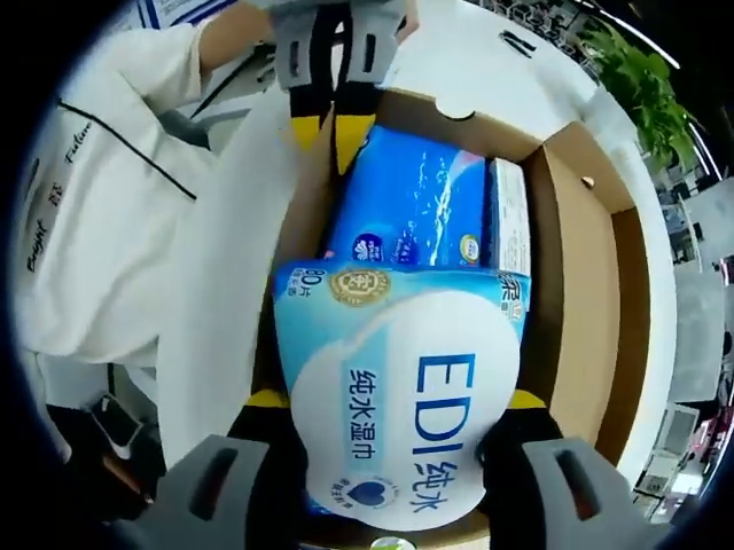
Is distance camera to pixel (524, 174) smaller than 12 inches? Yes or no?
Yes.
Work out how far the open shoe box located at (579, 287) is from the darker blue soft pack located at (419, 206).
Around 4.9 inches, point to point.
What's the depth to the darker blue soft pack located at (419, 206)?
Roughly 5.6 inches from the viewpoint.
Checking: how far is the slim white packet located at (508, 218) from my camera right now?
Roughly 5.8 inches.
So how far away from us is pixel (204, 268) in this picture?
Maybe 6.6 inches.
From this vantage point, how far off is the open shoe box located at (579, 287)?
That's 5.0 inches.
